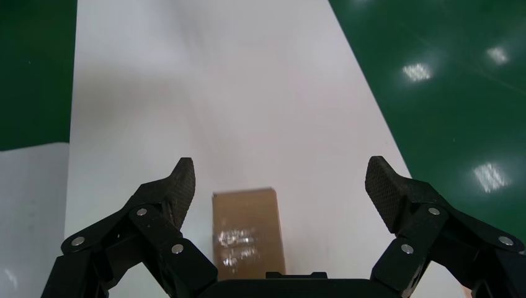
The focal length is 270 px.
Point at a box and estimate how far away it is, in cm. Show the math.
Location: (245, 229)
Edge pixels: (213, 238), (280, 231)
Span in the image = √((280 − 213)² + (238 − 231)²) = 67 px
Physical span ≈ 5.0 cm
Distance from the camera = focal length × physical span ÷ span in the image = 270 × 5.0 ÷ 67 = 20.1 cm
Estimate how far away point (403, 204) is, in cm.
11.4
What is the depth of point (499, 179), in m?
0.506
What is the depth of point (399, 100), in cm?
56.5
